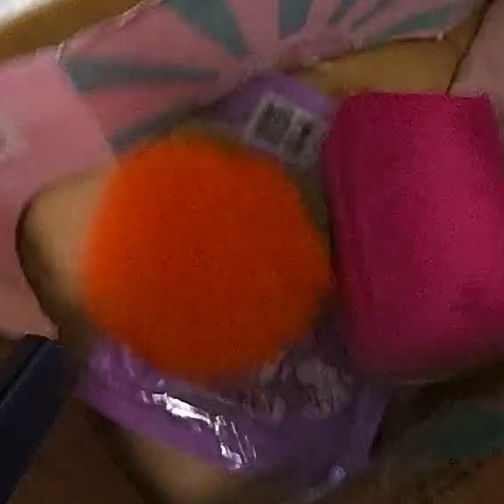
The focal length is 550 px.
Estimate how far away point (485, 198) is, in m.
0.173
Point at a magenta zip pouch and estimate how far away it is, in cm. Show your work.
Position in the image: (429, 230)
Edge pixels: (417, 92), (449, 370)
Span in the image = √((449 - 417)² + (370 - 92)²) = 280 px
True span ≈ 9.2 cm
Depth = focal length · true span / span in the image = 550 · 9.2 / 280 = 18.1 cm
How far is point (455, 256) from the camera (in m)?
0.166
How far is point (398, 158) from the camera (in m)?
0.175
